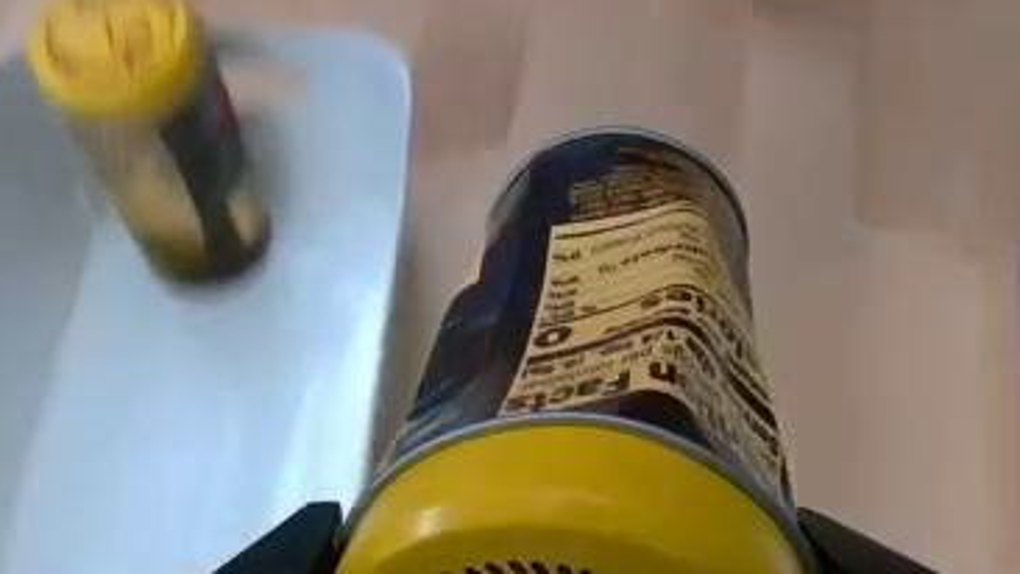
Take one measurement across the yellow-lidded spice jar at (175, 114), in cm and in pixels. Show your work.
Actual span ≈ 4.6 cm
Endpoints: (96, 166), (225, 83)
Span in the image = √((225 − 96)² + (166 − 83)²) = 153 px
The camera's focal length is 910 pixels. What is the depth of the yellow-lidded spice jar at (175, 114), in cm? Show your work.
Depth = focal length × actual span / span in the image = 910 × 4.6 / 153 = 27.4 cm
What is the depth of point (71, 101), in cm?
24.7
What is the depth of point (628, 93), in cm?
37.8
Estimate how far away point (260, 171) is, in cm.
34.8
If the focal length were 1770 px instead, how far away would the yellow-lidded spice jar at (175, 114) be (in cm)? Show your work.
Depth = focal length × actual span / span in the image = 1770 × 4.6 / 153 = 53.2 cm
